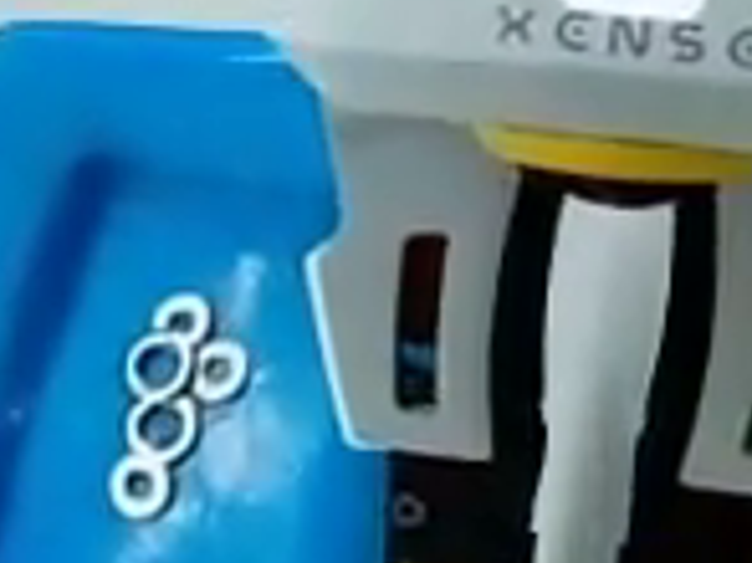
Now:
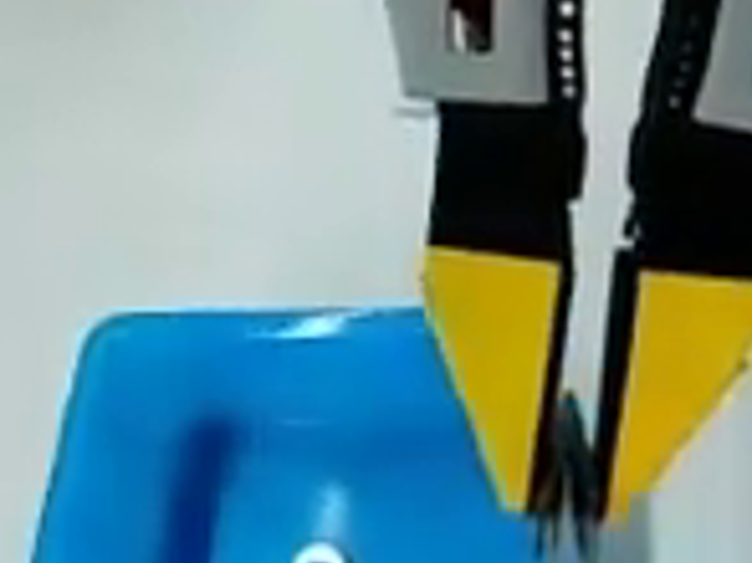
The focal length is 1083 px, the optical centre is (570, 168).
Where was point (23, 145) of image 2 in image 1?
out of view
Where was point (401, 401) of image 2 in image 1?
[293, 154]
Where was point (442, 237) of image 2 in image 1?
moved
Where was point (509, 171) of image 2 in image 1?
moved
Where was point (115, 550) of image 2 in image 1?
out of view
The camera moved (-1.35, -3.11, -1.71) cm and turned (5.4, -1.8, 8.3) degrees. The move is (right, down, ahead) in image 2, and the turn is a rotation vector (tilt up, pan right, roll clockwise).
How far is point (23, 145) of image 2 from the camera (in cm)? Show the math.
Match in image 1: out of view, so can't triangulate
Depth: about 38.5 cm
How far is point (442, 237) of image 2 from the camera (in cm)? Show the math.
Match in image 1: it moved, so can't triangulate
Depth: about 15.9 cm
